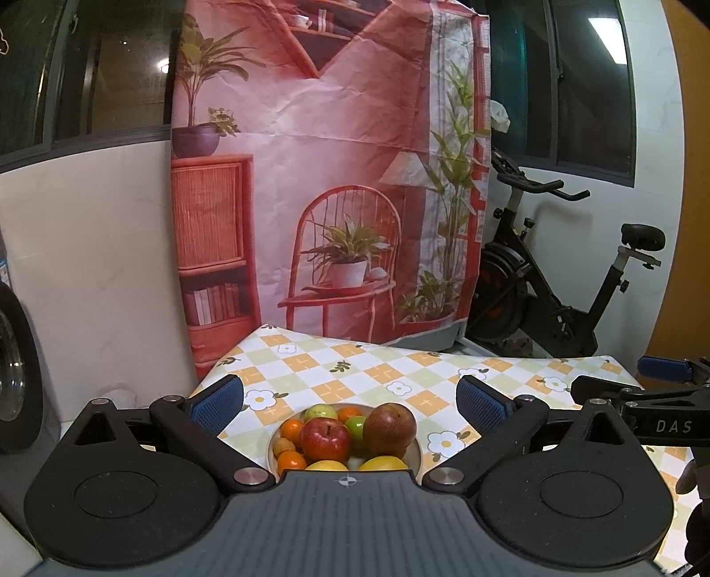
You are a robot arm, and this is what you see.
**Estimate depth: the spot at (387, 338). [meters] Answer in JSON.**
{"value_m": 1.295}

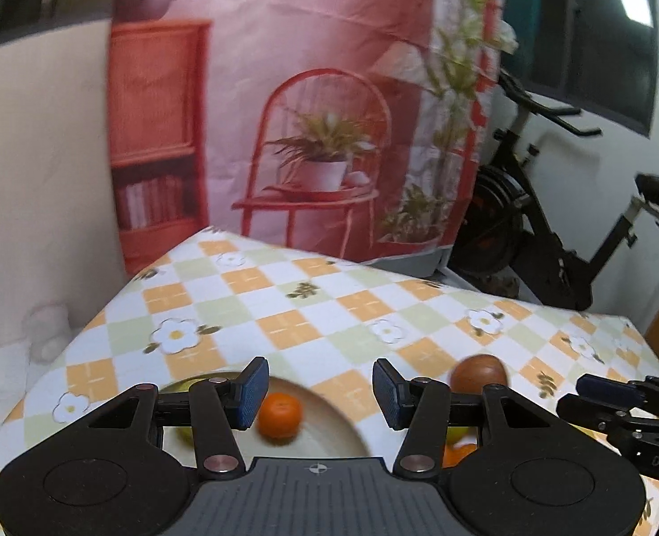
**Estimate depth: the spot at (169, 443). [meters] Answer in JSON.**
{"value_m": 0.209}

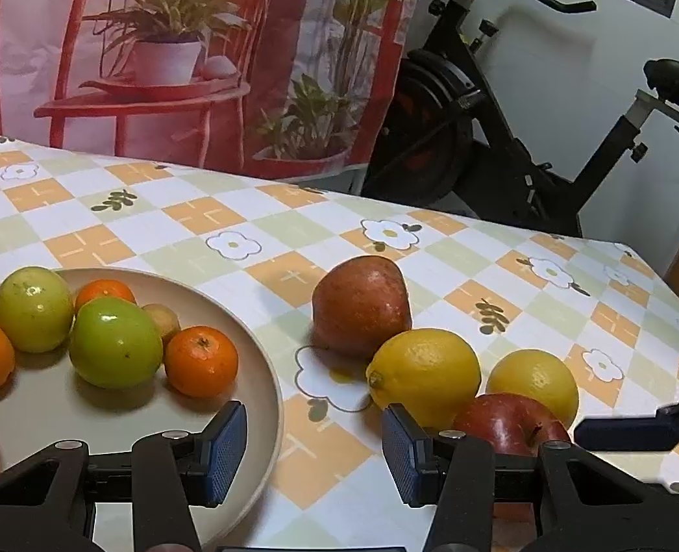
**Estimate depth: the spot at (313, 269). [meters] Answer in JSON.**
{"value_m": 0.384}

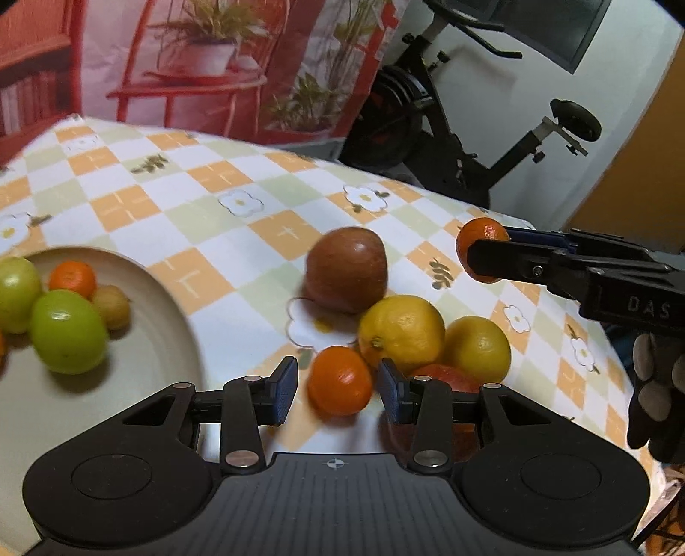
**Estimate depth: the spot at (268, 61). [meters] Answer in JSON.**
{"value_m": 0.717}

